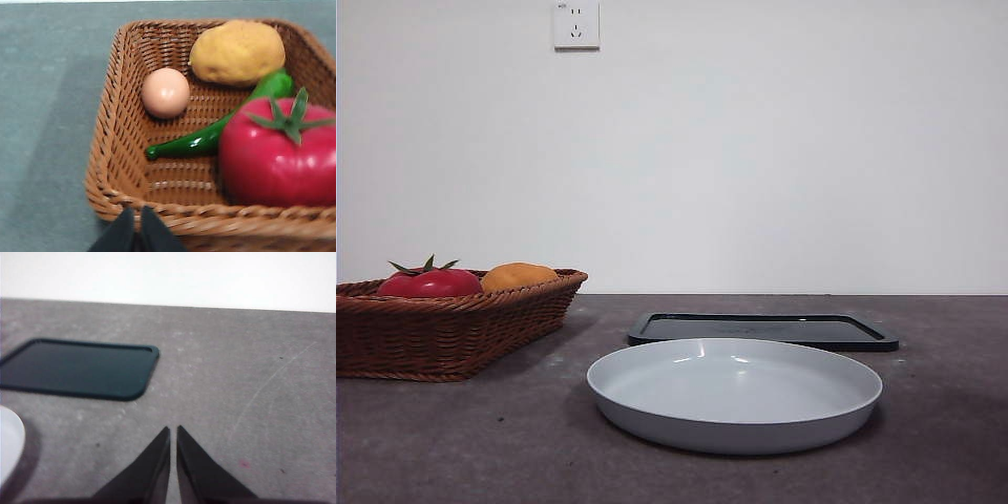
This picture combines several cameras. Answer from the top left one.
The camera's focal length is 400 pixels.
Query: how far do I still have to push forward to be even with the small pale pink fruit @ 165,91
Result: 22.2 centimeters
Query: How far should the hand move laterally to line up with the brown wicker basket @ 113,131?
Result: left 1.7 centimeters
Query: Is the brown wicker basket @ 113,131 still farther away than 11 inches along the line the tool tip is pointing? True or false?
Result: false
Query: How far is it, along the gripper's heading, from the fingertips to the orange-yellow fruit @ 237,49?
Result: 26.6 centimeters
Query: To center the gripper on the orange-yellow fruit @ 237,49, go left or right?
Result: right
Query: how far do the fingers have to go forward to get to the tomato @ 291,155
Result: 9.7 centimeters
